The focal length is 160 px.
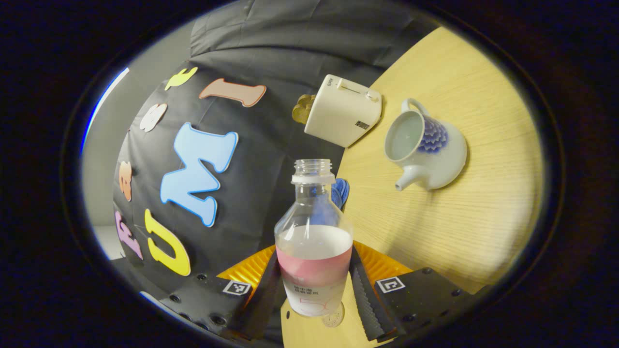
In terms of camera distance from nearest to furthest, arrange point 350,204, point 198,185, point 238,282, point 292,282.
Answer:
1. point 238,282
2. point 292,282
3. point 350,204
4. point 198,185

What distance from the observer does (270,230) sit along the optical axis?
1.694 feet

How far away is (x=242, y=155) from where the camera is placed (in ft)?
1.72

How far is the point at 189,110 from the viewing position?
502mm

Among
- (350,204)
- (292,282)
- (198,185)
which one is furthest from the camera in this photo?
(198,185)

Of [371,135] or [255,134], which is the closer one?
[371,135]

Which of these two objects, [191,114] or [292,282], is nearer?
[292,282]

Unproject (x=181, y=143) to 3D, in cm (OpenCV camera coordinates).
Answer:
(-54.6, -16.4, 48.2)

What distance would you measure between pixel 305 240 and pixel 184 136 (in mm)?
711

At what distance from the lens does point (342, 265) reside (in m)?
0.09

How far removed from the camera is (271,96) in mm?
574

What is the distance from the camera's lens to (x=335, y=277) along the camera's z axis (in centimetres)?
9.1

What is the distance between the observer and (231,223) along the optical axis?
0.49 meters

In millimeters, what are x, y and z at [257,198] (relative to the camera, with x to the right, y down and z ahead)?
(-181, 86, 522)

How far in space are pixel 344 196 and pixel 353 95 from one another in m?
0.32

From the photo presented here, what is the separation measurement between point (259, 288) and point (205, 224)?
56.2 centimetres

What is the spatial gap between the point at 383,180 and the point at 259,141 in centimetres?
45.0

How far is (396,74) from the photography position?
295mm

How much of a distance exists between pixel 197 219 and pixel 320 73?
0.93 m

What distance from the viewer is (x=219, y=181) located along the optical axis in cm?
50.3

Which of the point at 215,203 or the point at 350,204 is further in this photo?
the point at 215,203

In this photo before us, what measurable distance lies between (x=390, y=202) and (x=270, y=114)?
558 millimetres

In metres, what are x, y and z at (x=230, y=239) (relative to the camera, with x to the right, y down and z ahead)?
(-0.294, 0.266, 0.483)
